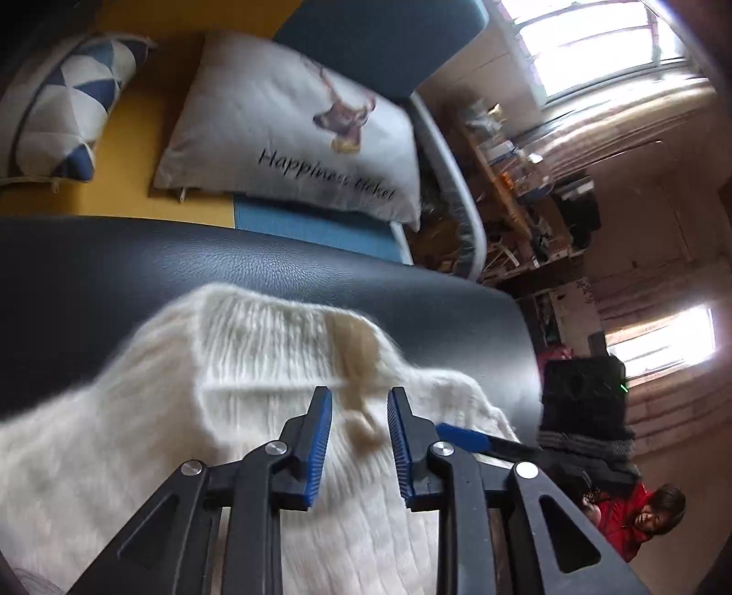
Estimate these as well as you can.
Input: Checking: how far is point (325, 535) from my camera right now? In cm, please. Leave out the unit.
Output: 11
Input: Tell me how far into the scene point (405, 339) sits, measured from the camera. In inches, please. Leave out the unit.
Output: 8
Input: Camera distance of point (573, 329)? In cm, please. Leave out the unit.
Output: 211
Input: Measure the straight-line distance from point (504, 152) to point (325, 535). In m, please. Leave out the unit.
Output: 1.17
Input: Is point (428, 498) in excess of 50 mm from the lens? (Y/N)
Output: Y.
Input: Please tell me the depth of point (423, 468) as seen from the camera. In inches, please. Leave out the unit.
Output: 3
